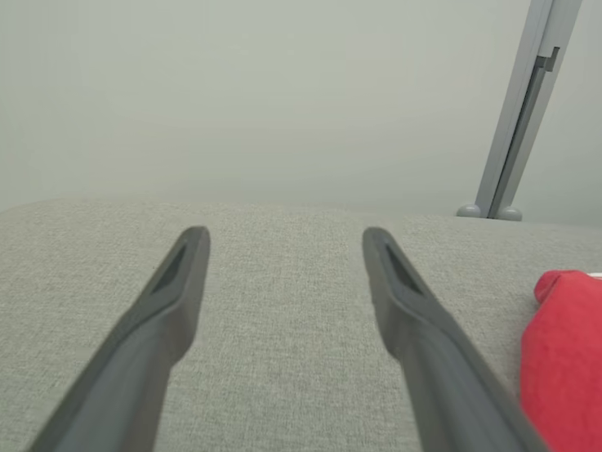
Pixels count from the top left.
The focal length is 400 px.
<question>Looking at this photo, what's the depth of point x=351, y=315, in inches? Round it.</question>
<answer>10 inches</answer>
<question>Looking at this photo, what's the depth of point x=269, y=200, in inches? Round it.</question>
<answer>28 inches</answer>
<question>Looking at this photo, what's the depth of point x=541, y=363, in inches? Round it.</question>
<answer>8 inches</answer>
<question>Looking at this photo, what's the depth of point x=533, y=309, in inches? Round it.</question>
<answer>11 inches</answer>
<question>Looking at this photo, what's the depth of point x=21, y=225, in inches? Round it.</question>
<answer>14 inches</answer>
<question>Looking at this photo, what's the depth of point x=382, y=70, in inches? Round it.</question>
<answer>23 inches</answer>
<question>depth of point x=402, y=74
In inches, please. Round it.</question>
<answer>23 inches</answer>
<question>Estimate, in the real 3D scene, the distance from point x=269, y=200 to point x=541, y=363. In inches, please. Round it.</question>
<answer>22 inches</answer>
